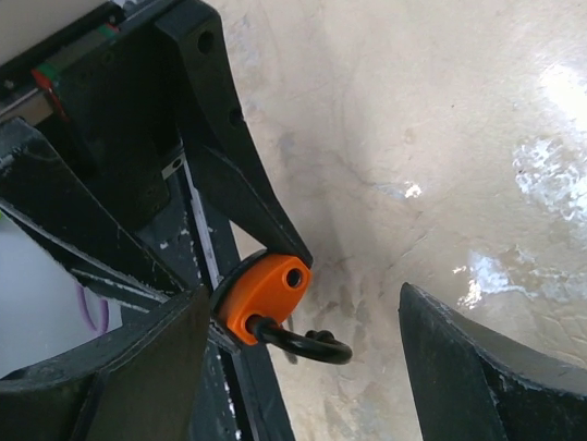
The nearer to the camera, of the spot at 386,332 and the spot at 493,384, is the spot at 493,384.
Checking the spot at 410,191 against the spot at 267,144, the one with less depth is the spot at 410,191.
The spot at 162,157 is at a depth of 201mm.
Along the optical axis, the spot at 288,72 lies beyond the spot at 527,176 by 125mm.
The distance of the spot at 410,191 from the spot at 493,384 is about 164mm.
